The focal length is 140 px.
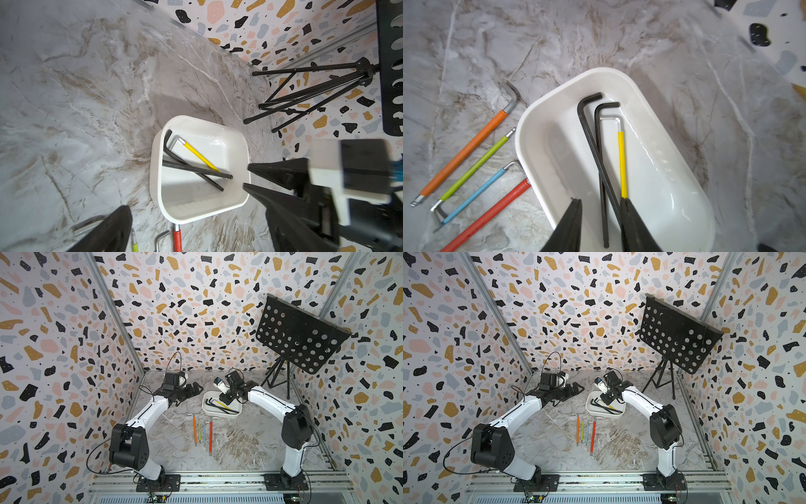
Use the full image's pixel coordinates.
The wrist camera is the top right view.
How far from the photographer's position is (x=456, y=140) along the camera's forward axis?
227mm

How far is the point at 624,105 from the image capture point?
230mm

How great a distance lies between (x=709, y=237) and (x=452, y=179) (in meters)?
0.358

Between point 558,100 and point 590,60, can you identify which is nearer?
point 558,100

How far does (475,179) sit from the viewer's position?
0.722 ft

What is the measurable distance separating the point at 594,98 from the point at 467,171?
0.221m

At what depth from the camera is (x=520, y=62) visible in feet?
0.814

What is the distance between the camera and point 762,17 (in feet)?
0.835

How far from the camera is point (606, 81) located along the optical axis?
0.202 meters

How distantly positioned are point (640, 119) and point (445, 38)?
0.363 m

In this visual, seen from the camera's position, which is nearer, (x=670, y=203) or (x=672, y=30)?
(x=670, y=203)

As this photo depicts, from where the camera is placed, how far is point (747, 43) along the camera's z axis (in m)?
0.270

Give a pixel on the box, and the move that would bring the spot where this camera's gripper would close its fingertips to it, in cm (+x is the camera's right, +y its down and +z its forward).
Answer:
(524, 130), offset (-9.4, -4.4, 7.8)

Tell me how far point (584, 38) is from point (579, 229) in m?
0.269

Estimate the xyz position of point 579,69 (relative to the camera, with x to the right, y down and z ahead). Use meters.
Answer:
(-0.039, -0.091, 0.249)

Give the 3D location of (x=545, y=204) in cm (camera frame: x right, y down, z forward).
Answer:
(-6.3, 8.2, 15.6)

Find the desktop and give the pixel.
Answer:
[620, 32]

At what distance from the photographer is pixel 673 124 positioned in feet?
0.788

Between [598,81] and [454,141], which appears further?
[454,141]
